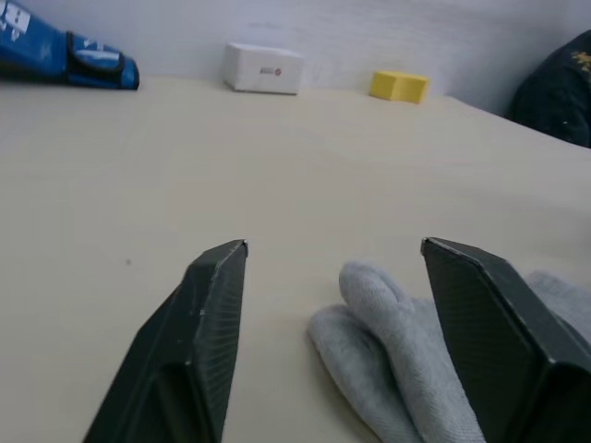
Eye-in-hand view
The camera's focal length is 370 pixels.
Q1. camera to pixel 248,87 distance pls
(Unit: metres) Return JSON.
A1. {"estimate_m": 0.612}

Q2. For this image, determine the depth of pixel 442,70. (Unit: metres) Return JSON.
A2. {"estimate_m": 0.873}

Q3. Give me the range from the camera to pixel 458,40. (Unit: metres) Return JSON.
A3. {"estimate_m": 0.850}

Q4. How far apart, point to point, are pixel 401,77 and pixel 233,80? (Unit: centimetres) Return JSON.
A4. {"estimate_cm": 35.9}

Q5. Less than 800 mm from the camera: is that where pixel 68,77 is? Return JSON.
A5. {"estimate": true}

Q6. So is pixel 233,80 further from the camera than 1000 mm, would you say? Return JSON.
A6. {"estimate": false}

